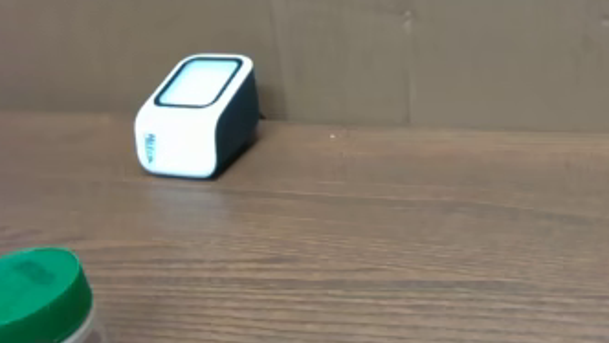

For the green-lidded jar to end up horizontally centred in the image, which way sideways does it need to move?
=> right
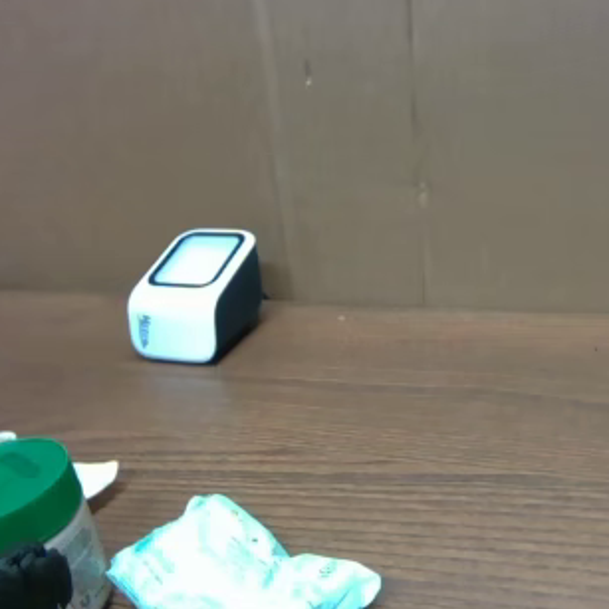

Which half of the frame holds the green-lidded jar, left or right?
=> left
